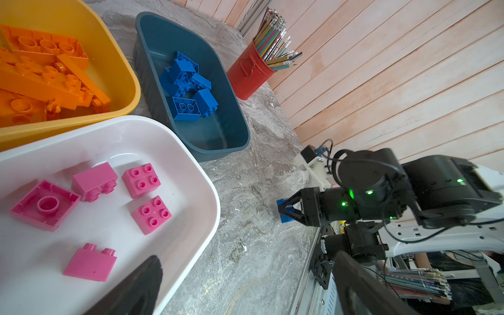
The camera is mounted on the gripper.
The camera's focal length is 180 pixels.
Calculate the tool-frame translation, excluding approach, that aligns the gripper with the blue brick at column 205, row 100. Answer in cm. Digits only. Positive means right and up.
[-7.7, 3.3]
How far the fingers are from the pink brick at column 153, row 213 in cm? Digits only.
17.0
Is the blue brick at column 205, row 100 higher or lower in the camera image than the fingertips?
higher
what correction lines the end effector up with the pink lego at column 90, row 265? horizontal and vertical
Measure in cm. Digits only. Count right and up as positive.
[-13.9, -6.0]
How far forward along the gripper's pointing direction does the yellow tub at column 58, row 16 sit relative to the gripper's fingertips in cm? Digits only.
20.7
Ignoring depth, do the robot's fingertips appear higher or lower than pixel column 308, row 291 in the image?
higher
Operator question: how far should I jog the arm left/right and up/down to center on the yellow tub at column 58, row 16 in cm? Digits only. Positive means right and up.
[-22.5, 13.9]
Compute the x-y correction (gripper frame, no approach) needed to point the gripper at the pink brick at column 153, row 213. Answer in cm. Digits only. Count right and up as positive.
[-11.4, -6.4]
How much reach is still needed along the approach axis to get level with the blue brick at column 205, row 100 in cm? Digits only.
30.1
